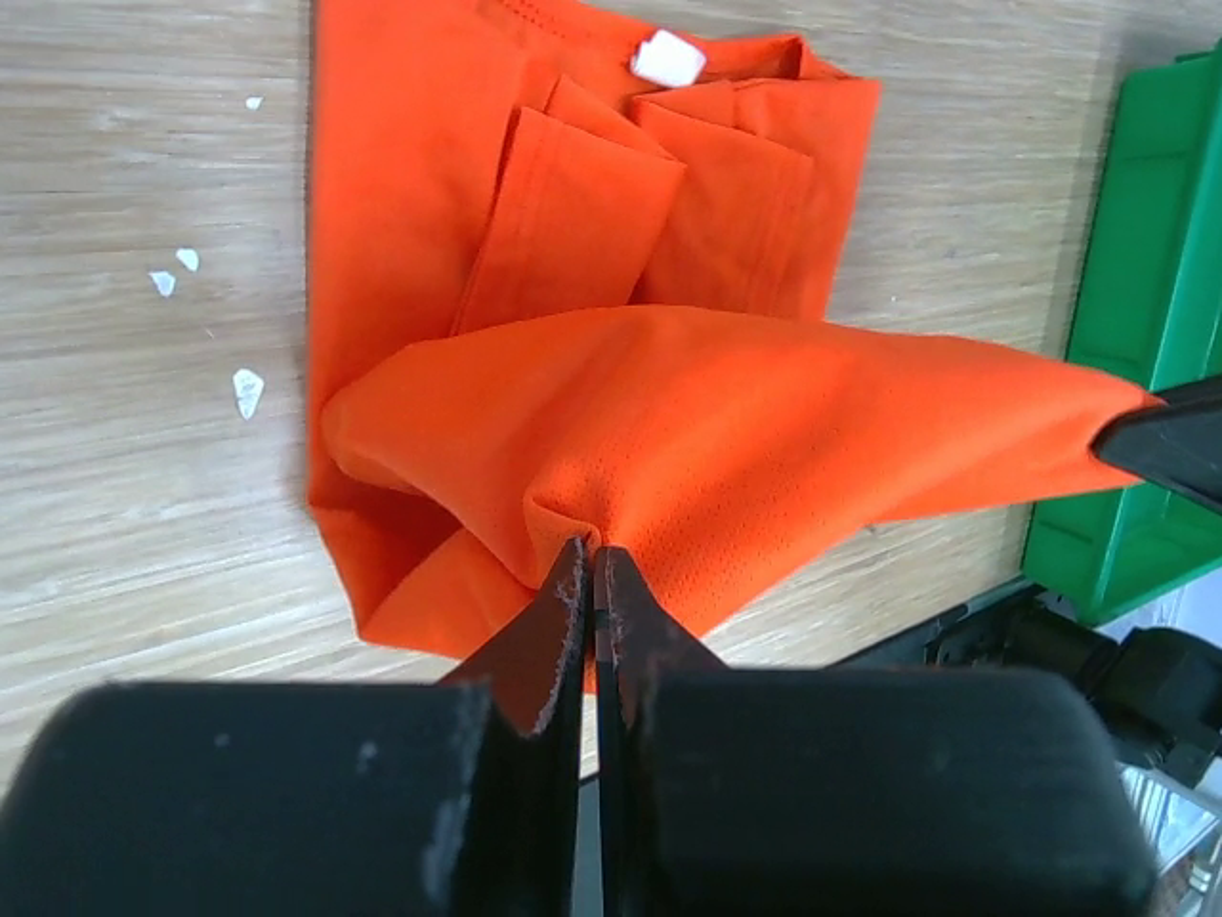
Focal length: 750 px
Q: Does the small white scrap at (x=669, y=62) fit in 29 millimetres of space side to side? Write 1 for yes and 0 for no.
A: 1
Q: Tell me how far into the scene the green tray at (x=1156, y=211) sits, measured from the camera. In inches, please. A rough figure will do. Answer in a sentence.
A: The green tray at (x=1156, y=211) appears at a camera distance of 18 inches.
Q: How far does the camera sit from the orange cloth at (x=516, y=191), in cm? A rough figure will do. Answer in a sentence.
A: The orange cloth at (x=516, y=191) lies at roughly 27 centimetres from the camera.
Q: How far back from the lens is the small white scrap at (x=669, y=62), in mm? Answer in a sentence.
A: The small white scrap at (x=669, y=62) is at a depth of 285 millimetres.
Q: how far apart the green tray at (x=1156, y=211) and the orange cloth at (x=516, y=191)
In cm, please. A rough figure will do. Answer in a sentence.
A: From the green tray at (x=1156, y=211) to the orange cloth at (x=516, y=191) it is 41 centimetres.
